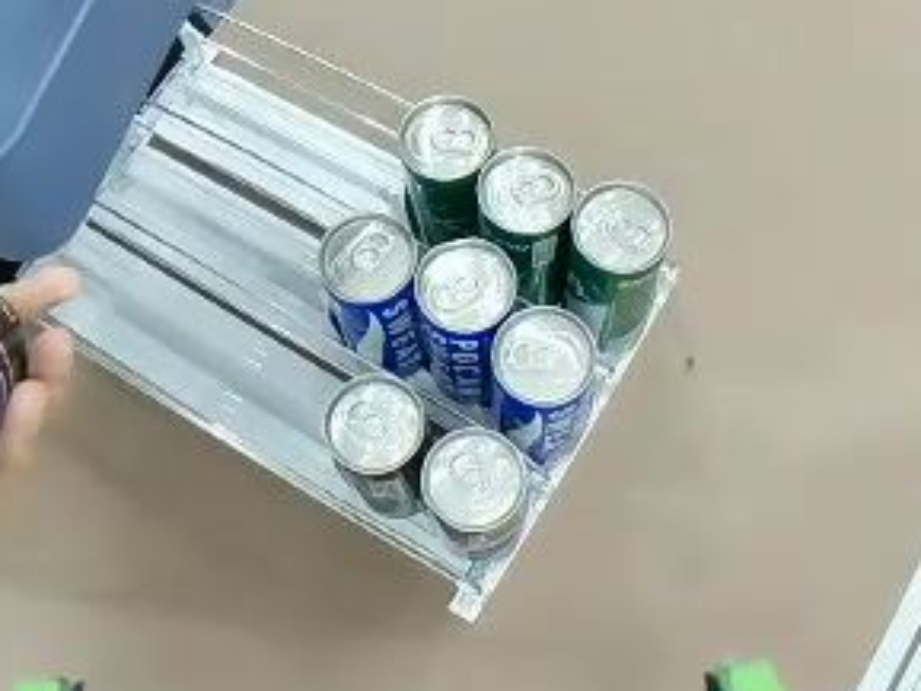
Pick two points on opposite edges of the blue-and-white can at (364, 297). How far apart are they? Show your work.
Actual size: about 4.4 cm
Edge pixels: (328, 301), (414, 293)
Apparent size = sqrt((414 - 328)^2 + (301 - 293)^2) = 86 px
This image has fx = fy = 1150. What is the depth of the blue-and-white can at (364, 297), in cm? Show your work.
Depth = focal length * actual size / apparent size = 1150 * 4.4 / 86 = 58.8 cm
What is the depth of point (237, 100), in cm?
77.8
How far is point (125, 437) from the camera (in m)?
0.709
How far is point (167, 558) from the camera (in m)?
0.682
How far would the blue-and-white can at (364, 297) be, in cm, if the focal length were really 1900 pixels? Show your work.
Depth = focal length * actual size / apparent size = 1900 * 4.4 / 86 = 97.2 cm
